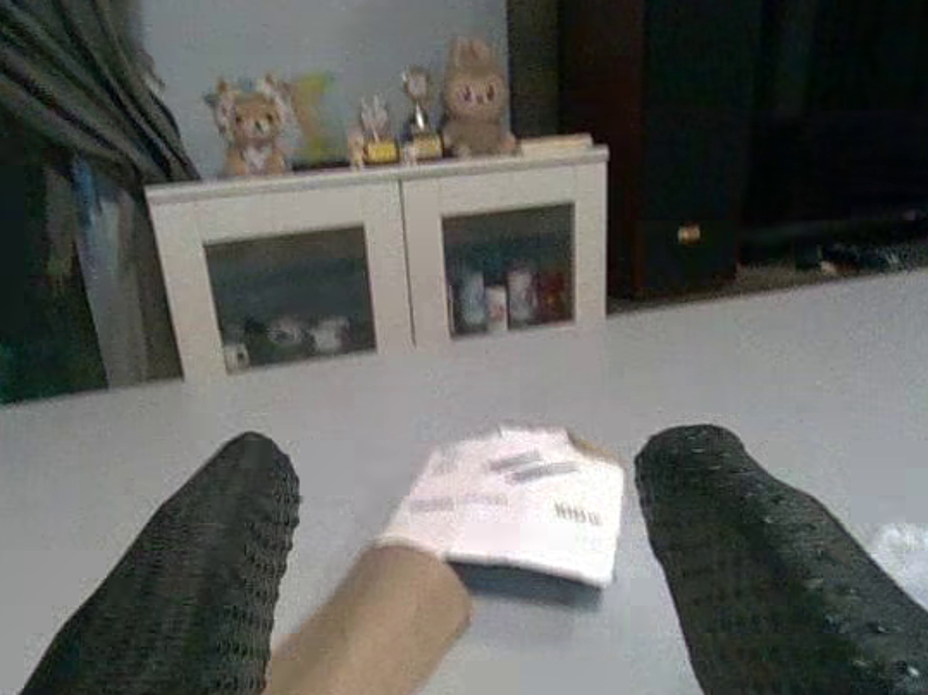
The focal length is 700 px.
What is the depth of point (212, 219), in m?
0.974
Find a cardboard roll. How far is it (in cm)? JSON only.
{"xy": [367, 647], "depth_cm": 25.8}
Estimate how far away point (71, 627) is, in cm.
6.5
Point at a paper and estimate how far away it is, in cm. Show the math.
Pixel: (522, 499)
Endpoints: (415, 478), (619, 516)
Span in the image = sqrt((619 - 415)^2 + (516 - 478)^2) = 208 px
Physical span ≈ 10.6 cm
Distance = focal length * physical span / span in the image = 700 * 10.6 / 208 = 35.7 cm
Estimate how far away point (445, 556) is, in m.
0.296
